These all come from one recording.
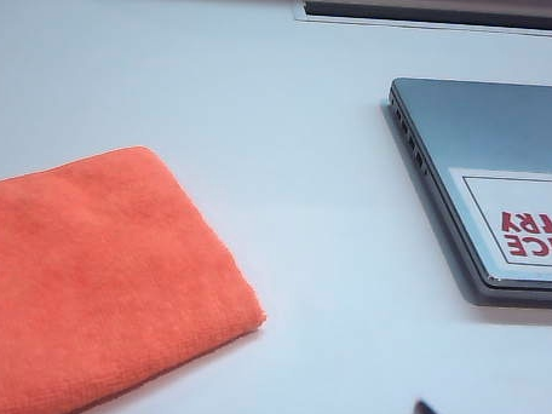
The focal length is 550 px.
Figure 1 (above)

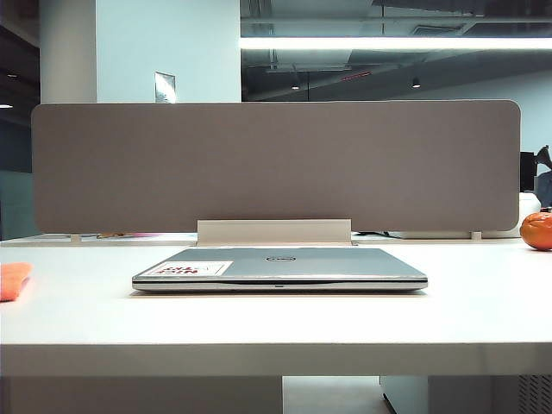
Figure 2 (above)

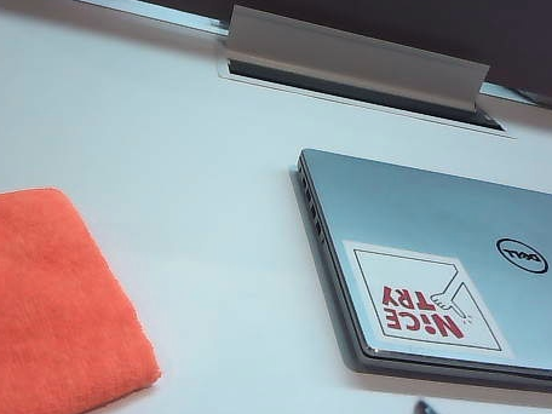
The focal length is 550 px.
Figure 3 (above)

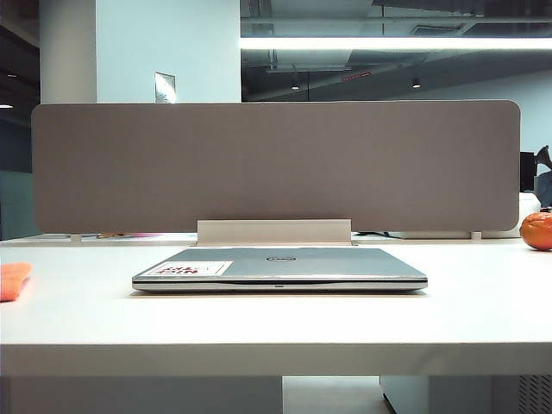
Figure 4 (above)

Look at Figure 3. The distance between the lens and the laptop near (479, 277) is 39.5 cm.
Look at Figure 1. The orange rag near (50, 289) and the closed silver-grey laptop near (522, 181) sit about 28.1 cm from each other.
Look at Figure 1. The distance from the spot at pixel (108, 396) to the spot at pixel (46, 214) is 11.0 cm.
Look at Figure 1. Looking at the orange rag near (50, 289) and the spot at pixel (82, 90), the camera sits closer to the orange rag near (50, 289).
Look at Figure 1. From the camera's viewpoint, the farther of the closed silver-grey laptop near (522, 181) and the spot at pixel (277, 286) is the closed silver-grey laptop near (522, 181).
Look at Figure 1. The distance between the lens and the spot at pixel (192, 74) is 47.7 cm.
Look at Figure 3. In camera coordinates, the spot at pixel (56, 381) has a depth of 24.0 cm.
